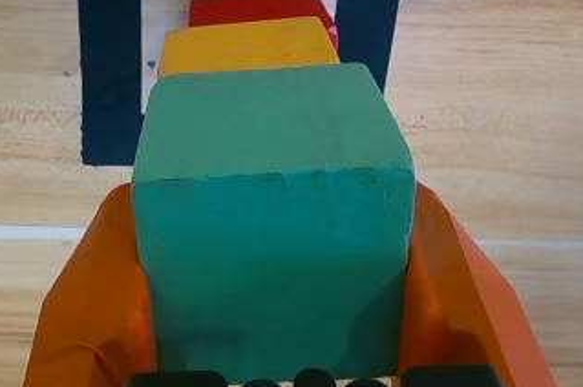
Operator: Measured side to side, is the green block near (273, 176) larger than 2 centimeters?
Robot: Yes
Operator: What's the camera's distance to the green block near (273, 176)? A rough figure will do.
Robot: 11 centimeters
